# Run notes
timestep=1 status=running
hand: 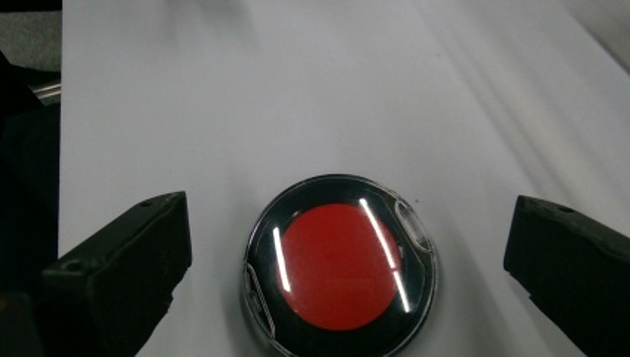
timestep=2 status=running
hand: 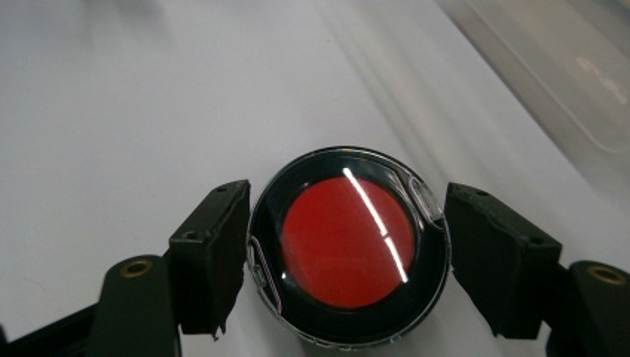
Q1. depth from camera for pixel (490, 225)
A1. 7.3 centimetres.

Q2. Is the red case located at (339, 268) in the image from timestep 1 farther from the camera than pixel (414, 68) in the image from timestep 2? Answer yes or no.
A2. No.

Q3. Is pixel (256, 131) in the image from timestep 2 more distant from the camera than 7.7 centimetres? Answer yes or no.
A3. Yes.

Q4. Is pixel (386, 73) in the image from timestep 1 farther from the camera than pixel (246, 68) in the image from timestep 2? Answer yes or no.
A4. No.

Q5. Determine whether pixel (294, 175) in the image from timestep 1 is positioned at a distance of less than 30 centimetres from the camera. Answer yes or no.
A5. Yes.

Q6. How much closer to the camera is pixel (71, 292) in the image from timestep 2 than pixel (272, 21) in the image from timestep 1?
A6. 4.0 centimetres.

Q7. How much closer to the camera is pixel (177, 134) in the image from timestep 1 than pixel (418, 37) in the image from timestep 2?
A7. 3.4 centimetres.

